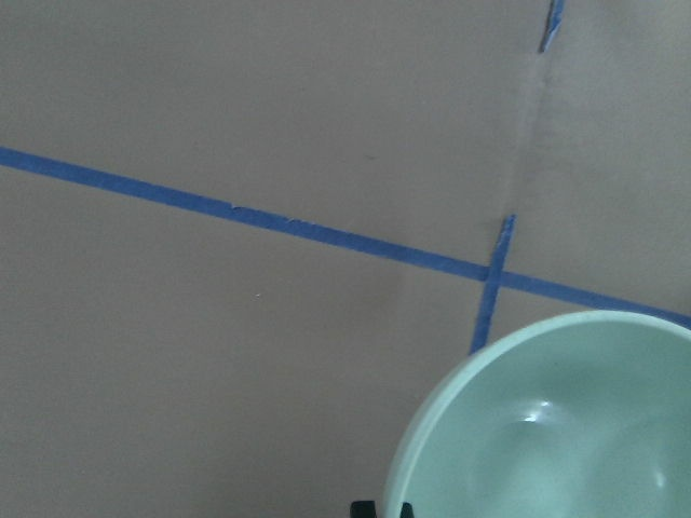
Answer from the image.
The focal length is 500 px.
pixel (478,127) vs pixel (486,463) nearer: pixel (486,463)
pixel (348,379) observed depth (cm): 31.7
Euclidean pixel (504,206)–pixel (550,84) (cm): 9.1
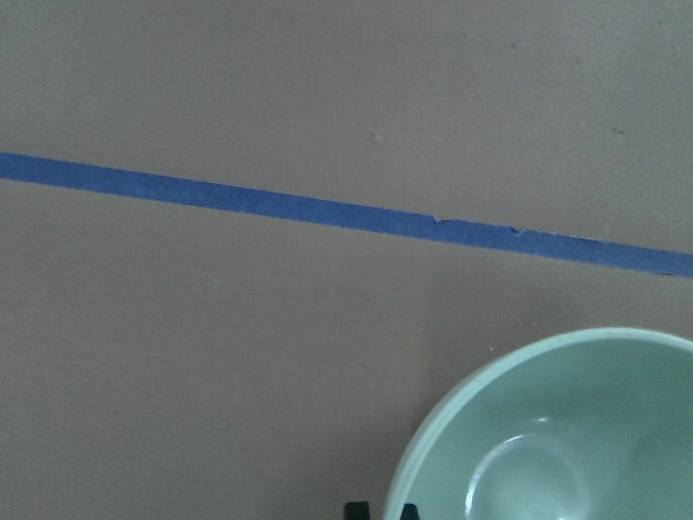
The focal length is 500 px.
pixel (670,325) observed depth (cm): 19.9
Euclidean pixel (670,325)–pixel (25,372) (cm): 24.3
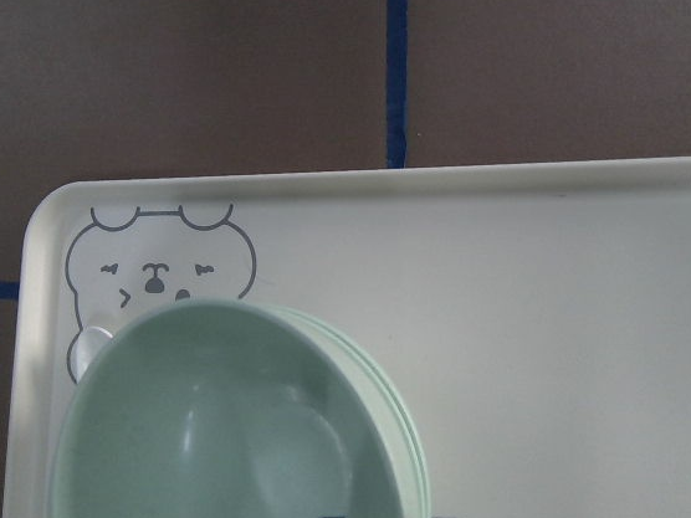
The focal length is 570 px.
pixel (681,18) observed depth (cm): 24.0
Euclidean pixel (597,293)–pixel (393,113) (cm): 12.1
